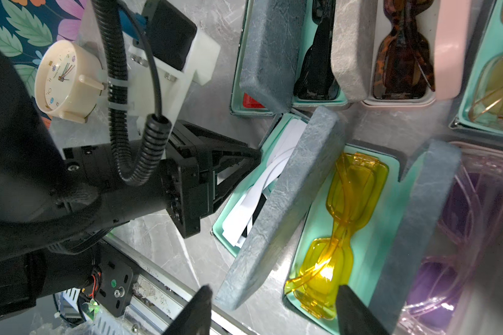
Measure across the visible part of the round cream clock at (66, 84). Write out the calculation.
Physical size ≈ 11.8 cm
Edge pixels: (51, 115), (84, 49)
Size in the image = √((84 − 51)² + (115 − 49)²) = 74 px
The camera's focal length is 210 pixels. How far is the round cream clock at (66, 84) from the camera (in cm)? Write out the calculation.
Depth = focal length × physical size / size in the image = 210 × 11.8 / 74 = 33.5 cm
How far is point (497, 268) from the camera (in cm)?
16.2
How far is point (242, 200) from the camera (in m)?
0.227
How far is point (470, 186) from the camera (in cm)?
17.0
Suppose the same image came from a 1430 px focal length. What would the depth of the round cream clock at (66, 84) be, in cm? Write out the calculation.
Depth = focal length × physical size / size in the image = 1430 × 11.8 / 74 = 228.0 cm
